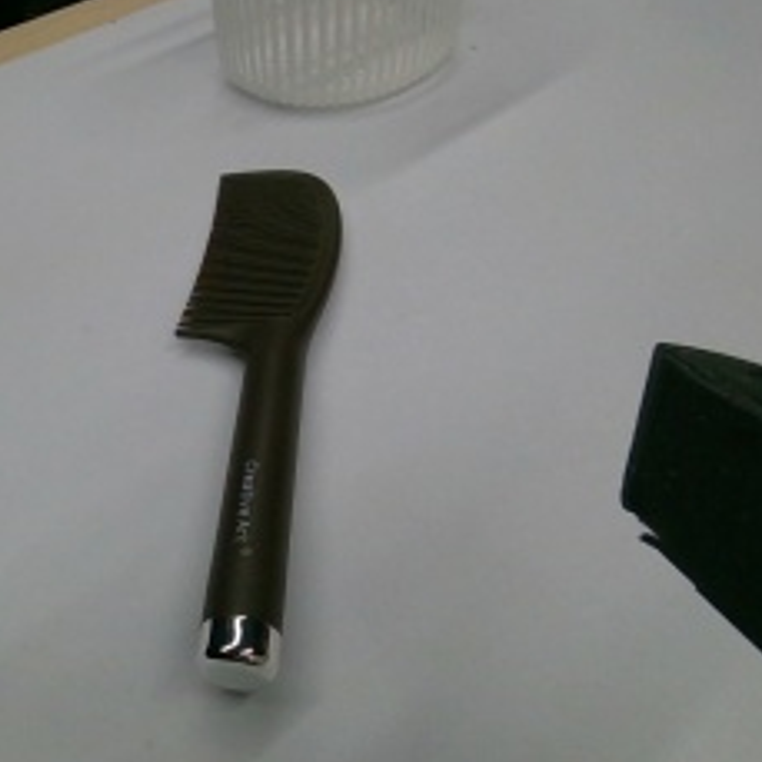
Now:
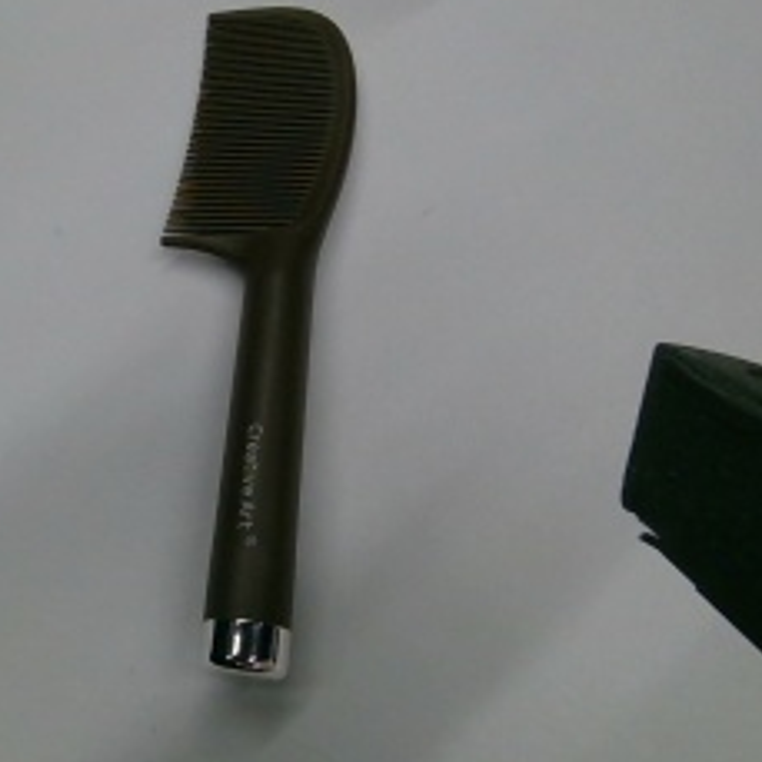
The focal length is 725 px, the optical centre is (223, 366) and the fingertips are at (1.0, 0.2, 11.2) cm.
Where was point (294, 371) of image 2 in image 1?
[288, 422]
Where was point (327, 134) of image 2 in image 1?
[318, 252]
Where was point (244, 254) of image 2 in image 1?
[245, 340]
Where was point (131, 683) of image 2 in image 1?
[128, 700]
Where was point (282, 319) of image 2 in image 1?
[278, 383]
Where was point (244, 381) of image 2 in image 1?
[243, 431]
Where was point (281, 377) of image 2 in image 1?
[276, 426]
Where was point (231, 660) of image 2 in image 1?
[225, 653]
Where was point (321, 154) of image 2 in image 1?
[312, 266]
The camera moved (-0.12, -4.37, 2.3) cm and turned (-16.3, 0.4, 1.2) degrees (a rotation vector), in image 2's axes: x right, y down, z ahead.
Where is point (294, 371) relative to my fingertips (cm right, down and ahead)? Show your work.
Match in image 1: (288, 422)
Lens distortion: small
Corrected for the turn = (288, 422) rotated by (16.3, -0.4, -1.2) degrees = (283, 212)
Shift in y = 212 - 371 = -159 px
Pixels from centre = 212 - 366 = -154 px
Depth = (focal length * move down - pixels from centre * move ahead) / shift = (725 * (-4.37) - (-154) * 2.3) / (-159) = (-3168.25 - (-354.2)) / (-159) = -2814.05 / (-159) = 17.7 cm
Right of the camera = (x - centre x) * depth / focal length = (294 - 223) * 17.7 / 725 = 1.7 cm
Down from the camera = (y - centre y) * depth / focal length = (371 - 366) * 17.7 / 725 = 0.1 cm
Offset = (right, down, depth) - fingertips = (1.7, 0.1, 17.7) - (1.0, 0.2, 11.2) = (0.7, -0.1, 6.5) cm
Between the fingers? no
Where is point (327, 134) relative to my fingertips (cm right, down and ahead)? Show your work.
Match in image 1: (318, 252)
Lens distortion: small
Corrected for the turn = (318, 252) rotated by (16.3, -0.4, -1.2) degrees = (316, 22)
Shift in y = 22 - 134 = -112 px
Pixels from centre = 22 - 366 = -344 px
Depth = (focal length * move down - pixels from centre * move ahead) / shift = (725 * (-4.37) - (-344) * 2.3) / (-112) = (-3168.25 - (-791.2)) / (-112) = -2377.05 / (-112) = 21.2 cm
Right of the camera = (x - centre x) * depth / focal length = (327 - 223) * 21.2 / 725 = 3.0 cm
Down from the camera = (y - centre y) * depth / focal length = (134 - 366) * 21.2 / 725 = -6.8 cm
Offset = (right, down, depth) - fingertips = (3.0, -6.8, 21.2) - (1.0, 0.2, 11.2) = (2.0, -7.0, 10.0) cm
Between the fingers? no
